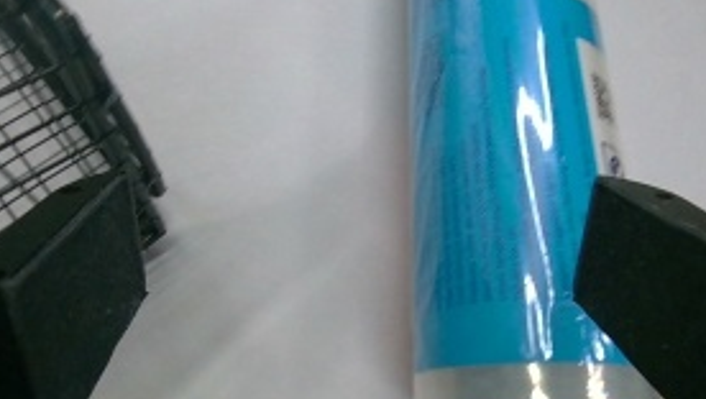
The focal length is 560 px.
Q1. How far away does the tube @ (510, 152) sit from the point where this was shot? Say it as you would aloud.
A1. Six inches

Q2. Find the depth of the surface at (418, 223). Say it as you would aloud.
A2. Six inches

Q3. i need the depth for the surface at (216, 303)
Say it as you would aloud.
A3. Seven inches

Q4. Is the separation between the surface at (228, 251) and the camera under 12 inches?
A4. Yes

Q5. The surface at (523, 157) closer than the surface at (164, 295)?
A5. Yes

